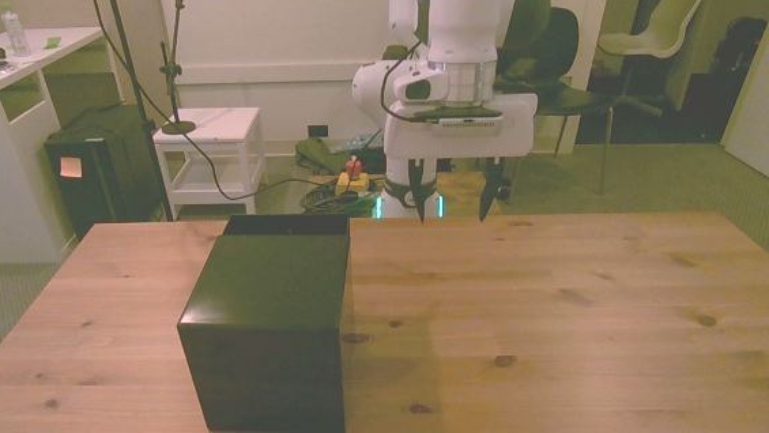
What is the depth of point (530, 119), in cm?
68.6
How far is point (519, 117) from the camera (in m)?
0.686
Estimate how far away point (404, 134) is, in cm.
70.3
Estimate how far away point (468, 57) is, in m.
0.633
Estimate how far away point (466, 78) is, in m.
0.643
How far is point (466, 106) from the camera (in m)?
0.671
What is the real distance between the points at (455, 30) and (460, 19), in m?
0.013
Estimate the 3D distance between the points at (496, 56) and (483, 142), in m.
0.107
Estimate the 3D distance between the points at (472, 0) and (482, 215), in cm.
28.3
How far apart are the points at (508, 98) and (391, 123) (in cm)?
15.2
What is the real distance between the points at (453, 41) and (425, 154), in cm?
14.5
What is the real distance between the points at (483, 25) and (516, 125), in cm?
13.8
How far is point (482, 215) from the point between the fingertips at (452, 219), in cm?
4.2
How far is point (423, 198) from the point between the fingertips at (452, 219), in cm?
5.9
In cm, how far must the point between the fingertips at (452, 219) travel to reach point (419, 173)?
9.1
